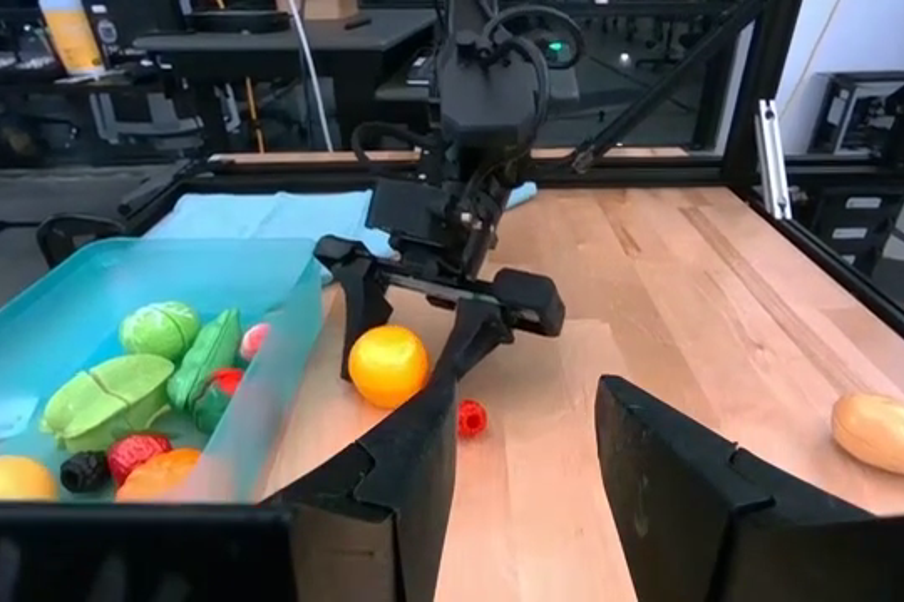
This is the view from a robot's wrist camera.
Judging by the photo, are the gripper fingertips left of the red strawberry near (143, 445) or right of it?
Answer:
Right.
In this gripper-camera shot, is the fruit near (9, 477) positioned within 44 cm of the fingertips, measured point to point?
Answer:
Yep.
